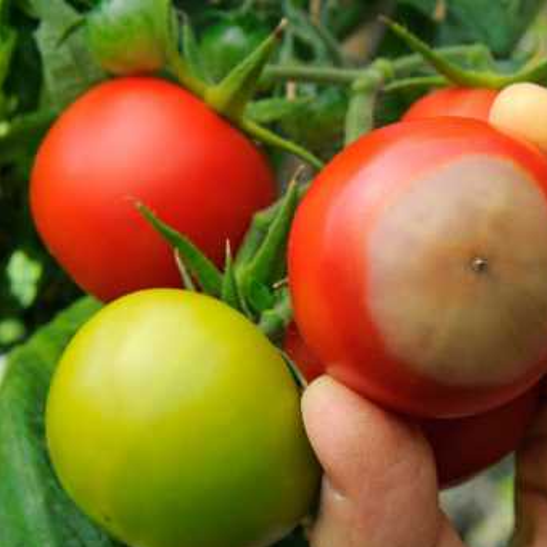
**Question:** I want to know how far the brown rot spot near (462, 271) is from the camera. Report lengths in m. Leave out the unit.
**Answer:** 0.288

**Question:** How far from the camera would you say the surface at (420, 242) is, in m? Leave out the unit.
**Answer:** 0.289

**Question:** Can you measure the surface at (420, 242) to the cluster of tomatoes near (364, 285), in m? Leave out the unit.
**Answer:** 0.012

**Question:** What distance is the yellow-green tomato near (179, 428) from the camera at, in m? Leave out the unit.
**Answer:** 0.299

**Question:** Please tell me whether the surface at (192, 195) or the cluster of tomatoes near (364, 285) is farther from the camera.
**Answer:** surface at (192, 195)

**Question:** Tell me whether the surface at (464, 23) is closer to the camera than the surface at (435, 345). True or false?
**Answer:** False.

